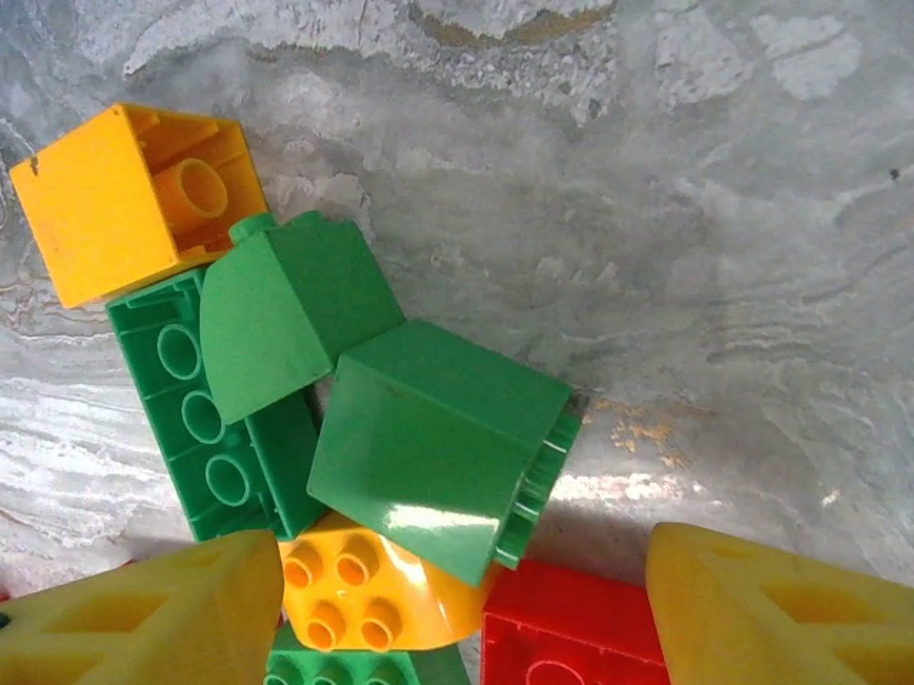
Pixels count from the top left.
how far apart the red brick located at (573, 637) and the big green brick located at (434, 443)
(A) 1.9 in
(B) 2.9 in
A
Give me the direct distance from the green sloped brick located at (294, 314) to the long green brick located at (214, 434).
(A) 3.0 in
(B) 1.2 in
(C) 1.9 in
(D) 4.6 in
C
how far is it the orange cube located at (136, 200) to the orange rounded brick located at (359, 590)
(A) 2.3 in
(B) 3.8 in
B
width of the green sloped brick located at (294, 314)?
(A) 0.6 in
(B) 1.6 in
(C) 1.0 in
B
Please compare the red brick located at (573, 637) and the orange rounded brick located at (359, 590) and say which is nearer to the camera.
(A) the orange rounded brick
(B) the red brick
B
how long is the thing, the orange cube
(A) 4.6 in
(B) 1.9 in
(C) 3.0 in
(D) 1.3 in
B
